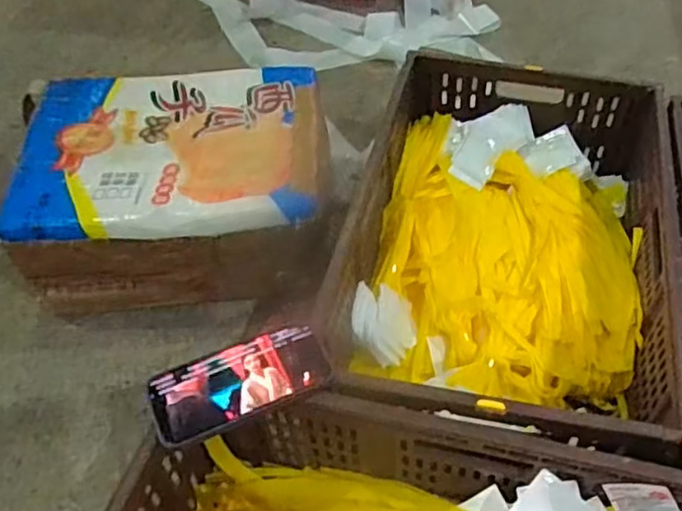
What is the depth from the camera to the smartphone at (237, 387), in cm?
62.7
